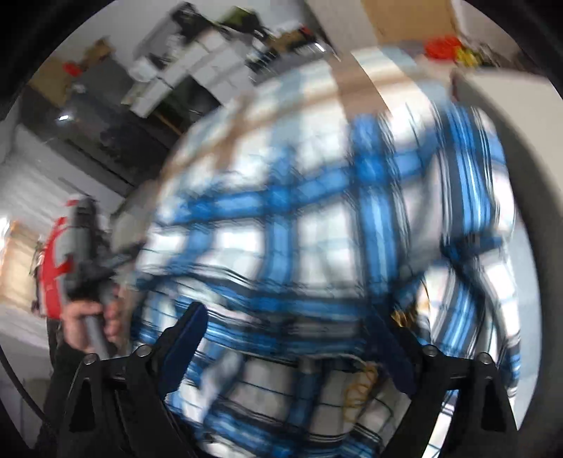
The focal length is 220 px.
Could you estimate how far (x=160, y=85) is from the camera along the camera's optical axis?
100.3cm

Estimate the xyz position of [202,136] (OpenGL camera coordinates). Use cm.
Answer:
(-23.8, 29.4, -50.7)

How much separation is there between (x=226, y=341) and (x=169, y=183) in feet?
1.460

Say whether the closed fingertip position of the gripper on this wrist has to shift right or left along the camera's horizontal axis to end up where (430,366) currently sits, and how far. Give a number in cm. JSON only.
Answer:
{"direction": "right", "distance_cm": 5.1}

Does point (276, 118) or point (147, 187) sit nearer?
point (276, 118)

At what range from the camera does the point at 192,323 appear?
0.303ft

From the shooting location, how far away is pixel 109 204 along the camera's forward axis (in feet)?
6.884

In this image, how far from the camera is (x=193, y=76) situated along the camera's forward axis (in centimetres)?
101.7

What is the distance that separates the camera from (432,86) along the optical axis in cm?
21.4

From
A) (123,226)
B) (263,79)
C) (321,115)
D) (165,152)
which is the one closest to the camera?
(321,115)

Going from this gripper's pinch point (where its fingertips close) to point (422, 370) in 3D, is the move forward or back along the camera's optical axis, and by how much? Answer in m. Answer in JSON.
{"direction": "back", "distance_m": 0.071}

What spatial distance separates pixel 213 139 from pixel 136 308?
0.401m

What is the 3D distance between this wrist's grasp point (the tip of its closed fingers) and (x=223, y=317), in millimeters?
122

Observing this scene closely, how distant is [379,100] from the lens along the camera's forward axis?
25.2 centimetres

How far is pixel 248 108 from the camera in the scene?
1.437 feet

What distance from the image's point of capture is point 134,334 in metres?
0.282

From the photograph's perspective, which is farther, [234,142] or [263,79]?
[263,79]

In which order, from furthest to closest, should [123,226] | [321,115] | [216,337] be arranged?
[123,226]
[321,115]
[216,337]

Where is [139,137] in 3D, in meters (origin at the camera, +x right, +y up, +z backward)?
(-1.283, 0.910, -1.367)

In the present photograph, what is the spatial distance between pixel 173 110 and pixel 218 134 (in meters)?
1.698

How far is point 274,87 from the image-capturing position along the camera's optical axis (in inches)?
16.76

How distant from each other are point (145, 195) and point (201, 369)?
2.063 m

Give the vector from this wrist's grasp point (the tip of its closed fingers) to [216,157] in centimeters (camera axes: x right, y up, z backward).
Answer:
(-14.8, 21.1, -26.9)

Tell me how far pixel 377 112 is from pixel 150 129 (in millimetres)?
1863

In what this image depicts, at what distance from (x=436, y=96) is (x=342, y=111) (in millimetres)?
152

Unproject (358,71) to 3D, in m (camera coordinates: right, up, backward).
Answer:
(0.136, 0.336, -0.309)
